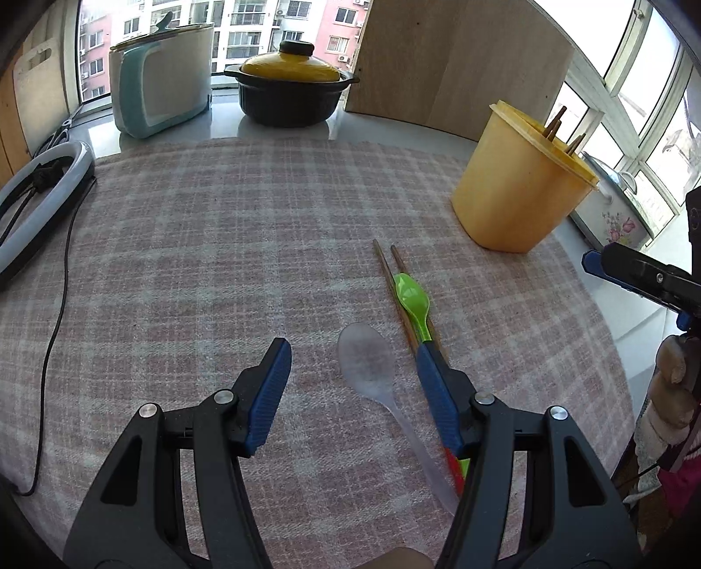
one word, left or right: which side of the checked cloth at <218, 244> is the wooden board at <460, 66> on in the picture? right
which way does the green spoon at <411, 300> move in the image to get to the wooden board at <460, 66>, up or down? up
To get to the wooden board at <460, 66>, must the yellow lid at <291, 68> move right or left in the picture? right
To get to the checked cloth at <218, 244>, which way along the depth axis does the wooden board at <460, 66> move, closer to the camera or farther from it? closer
